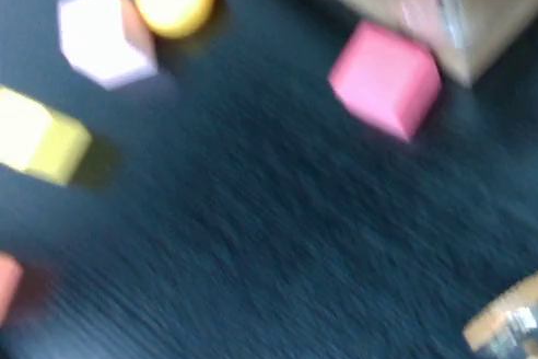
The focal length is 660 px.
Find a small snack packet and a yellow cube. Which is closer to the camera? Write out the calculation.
Small snack packet: at (521, 329), depth ≈ 29.9 cm
Yellow cube: at (45, 143), depth ≈ 37.5 cm
Depths: 29.9 < 37.5
Answer: small snack packet
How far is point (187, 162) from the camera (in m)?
0.38
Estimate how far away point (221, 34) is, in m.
0.40
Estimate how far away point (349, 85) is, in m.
0.33
